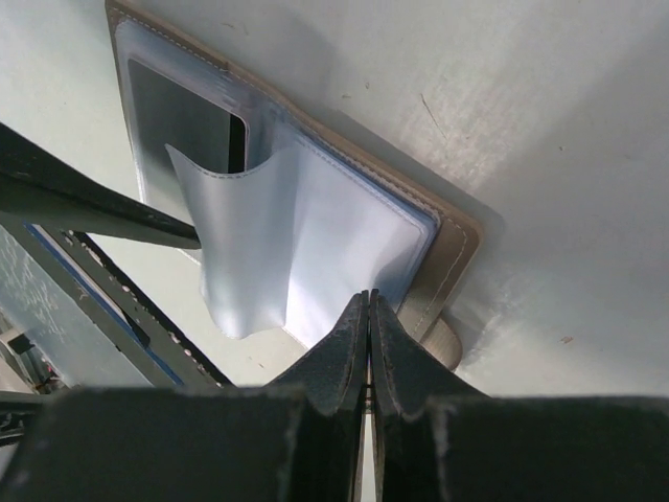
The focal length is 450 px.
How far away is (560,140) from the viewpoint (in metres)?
0.099

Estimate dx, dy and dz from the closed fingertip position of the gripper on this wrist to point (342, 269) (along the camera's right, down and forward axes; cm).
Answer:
(-0.8, -1.1, 0.5)

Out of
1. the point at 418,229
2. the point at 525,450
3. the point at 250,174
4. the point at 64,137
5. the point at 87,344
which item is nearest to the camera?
the point at 525,450

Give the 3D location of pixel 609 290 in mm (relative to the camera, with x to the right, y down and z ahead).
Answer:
(70, 10, 109)

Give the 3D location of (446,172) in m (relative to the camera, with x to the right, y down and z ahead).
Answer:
(0.031, -0.022, 0.123)

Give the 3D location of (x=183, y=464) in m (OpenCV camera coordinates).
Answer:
(-0.010, 0.014, 0.030)

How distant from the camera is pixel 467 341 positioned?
150 millimetres

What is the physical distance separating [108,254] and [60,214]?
182mm

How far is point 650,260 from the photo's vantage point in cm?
9.9

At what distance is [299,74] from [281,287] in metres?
0.081

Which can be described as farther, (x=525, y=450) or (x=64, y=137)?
(x=64, y=137)

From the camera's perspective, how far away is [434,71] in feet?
0.362

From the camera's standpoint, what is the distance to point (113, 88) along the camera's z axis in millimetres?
212

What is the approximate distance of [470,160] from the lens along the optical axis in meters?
0.116

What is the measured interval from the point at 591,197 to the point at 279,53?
0.323ft

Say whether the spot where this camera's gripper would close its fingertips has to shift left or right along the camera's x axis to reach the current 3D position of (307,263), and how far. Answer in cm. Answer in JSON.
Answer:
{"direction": "left", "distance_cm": 2.1}

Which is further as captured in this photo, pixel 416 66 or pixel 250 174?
pixel 250 174

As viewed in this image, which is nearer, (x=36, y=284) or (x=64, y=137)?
(x=64, y=137)

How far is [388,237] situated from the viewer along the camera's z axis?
0.133 m

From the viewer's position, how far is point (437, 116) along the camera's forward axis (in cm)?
11.6

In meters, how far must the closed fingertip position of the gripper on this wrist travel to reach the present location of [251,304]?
0.059

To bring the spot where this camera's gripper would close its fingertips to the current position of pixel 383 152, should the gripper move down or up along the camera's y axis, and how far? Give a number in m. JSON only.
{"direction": "up", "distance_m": 0.046}

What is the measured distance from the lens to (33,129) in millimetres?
301

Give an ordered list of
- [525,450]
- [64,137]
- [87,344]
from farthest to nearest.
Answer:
[87,344], [64,137], [525,450]

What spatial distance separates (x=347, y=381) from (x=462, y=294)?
0.073 metres

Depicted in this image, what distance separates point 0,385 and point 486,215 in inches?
44.83

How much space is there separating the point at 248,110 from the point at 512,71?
8.2 centimetres
